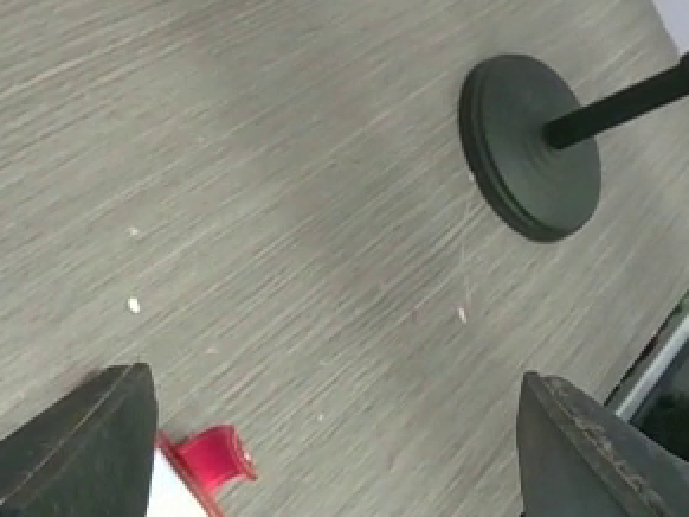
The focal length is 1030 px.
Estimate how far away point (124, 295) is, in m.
0.386
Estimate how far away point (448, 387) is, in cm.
49.5
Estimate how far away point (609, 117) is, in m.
0.542
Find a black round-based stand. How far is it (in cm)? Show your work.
Location: (536, 176)
Edges: (492, 60), (566, 235)
Span in pixels = √((566 − 492)² + (235 − 60)²) = 190 px
Physical span ≈ 10.5 cm
Distance = focal length × physical span ÷ span in pixels = 1030 × 10.5 ÷ 190 = 56.9 cm
